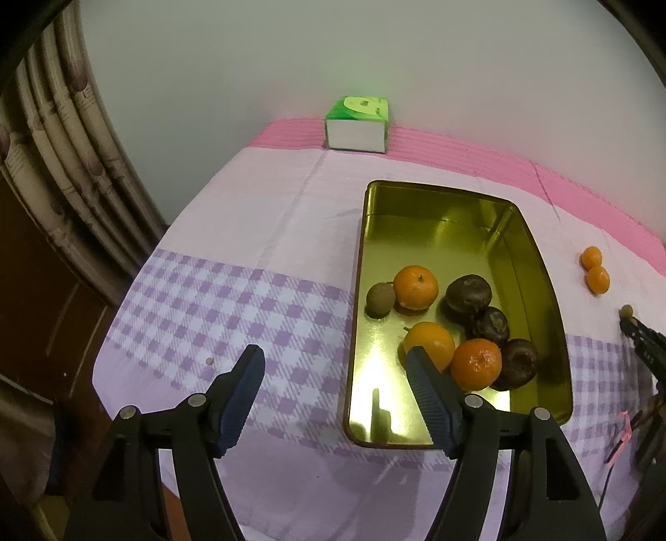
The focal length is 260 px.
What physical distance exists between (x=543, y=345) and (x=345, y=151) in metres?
0.375

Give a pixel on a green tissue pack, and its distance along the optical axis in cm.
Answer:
[358,123], 32.8 cm

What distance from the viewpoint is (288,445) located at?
158 millimetres

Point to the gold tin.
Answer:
[365,250]

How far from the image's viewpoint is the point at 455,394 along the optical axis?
0.076 meters

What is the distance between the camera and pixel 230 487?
13.6 centimetres

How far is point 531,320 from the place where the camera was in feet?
0.627

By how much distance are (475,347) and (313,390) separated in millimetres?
126

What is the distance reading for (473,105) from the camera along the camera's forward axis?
0.338 m

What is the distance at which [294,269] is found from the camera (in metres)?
0.242

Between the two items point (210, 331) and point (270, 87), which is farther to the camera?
point (270, 87)

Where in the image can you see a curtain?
(63, 137)

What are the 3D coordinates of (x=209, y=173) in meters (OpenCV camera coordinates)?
(-0.372, -0.322, 0.653)

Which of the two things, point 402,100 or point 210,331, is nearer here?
point 210,331

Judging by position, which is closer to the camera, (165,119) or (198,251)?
(198,251)

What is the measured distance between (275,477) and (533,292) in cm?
27.5

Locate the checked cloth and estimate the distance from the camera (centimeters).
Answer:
(208, 300), 22.8 centimeters

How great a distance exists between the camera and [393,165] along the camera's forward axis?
1.129 feet

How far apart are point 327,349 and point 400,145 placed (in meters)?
0.362

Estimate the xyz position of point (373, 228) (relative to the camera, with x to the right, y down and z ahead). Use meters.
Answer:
(0.042, -0.056, 0.267)

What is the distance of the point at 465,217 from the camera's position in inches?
10.20
